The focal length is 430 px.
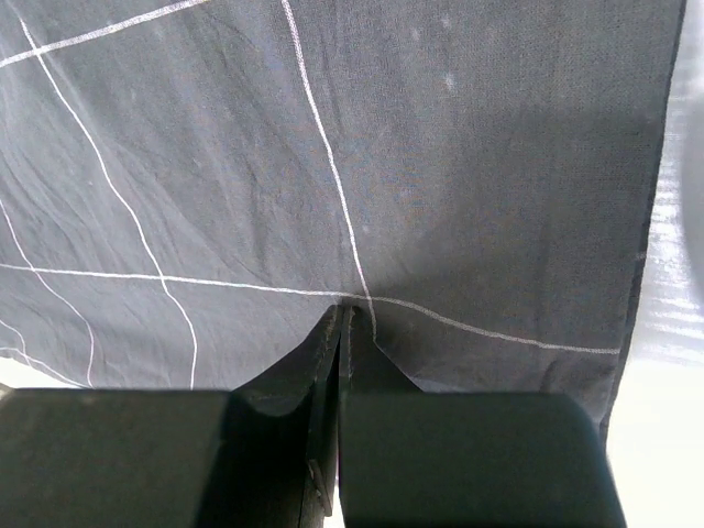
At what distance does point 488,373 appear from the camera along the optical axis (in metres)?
0.130

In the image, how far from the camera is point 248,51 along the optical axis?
0.104 m

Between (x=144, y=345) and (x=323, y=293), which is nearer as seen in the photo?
(x=323, y=293)

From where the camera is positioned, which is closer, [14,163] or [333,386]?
[333,386]

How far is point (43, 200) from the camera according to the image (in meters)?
0.183

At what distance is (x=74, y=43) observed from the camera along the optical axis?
0.126 metres

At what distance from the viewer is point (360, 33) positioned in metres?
0.091

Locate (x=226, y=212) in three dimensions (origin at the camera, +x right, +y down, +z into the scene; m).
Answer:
(-0.044, -0.016, 0.141)

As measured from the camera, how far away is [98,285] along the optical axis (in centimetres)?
20.8

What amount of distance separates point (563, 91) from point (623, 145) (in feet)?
0.052

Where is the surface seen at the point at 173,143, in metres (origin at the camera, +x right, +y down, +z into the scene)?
(-0.059, -0.037, 0.134)

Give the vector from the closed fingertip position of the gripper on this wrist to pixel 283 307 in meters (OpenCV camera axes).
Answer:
(-0.023, -0.002, 0.007)

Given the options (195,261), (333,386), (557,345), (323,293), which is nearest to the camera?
(333,386)

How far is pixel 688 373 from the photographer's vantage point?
10.6 centimetres

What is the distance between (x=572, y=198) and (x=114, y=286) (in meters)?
0.196

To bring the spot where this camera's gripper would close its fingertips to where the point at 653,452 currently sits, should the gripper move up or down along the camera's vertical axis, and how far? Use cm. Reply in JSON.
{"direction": "down", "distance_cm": 3.7}

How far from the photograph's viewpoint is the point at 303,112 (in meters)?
0.108

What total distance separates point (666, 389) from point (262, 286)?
0.410ft

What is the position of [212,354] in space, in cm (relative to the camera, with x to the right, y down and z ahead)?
(-6.9, 4.4, 20.0)

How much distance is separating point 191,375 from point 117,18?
0.544ft

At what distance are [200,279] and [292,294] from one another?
43 mm

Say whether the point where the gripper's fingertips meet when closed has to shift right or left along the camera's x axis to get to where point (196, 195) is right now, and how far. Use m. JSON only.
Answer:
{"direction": "left", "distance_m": 0.049}

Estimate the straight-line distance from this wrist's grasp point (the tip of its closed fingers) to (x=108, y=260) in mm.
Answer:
116

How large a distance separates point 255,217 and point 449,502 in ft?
0.388

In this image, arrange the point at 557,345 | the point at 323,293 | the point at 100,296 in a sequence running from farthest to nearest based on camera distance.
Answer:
the point at 100,296, the point at 323,293, the point at 557,345

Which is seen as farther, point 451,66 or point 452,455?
point 451,66

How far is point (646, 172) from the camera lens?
8.4 centimetres
